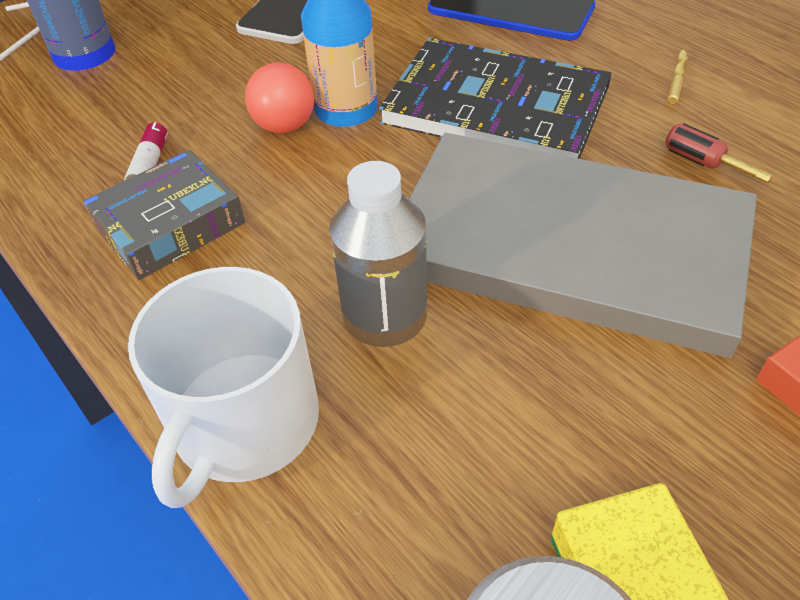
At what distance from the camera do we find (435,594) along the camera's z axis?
0.397 metres

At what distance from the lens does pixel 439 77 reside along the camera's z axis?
67.0cm

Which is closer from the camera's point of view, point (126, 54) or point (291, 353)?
point (291, 353)

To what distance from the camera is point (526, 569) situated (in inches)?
11.54

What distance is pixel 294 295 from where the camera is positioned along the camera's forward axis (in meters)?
0.533

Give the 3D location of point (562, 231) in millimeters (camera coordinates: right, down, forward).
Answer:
(113, -48, 532)

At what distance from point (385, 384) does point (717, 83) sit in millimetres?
426

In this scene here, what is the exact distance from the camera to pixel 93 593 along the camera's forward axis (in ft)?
3.925

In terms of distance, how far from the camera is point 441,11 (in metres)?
0.760

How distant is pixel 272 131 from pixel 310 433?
0.290 meters

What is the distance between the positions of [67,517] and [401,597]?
3.500 ft

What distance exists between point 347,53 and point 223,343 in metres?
0.262

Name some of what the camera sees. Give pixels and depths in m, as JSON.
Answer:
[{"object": "book", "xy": [497, 98], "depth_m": 0.647}, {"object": "battery", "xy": [148, 149], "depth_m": 0.617}]

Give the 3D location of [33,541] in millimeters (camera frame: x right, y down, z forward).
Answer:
(-603, 397, 1255)

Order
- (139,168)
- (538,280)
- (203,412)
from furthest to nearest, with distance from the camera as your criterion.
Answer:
(139,168), (538,280), (203,412)

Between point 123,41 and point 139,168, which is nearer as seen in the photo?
point 139,168

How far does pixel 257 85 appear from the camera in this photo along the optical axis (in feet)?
2.010

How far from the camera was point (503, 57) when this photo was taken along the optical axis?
0.686m
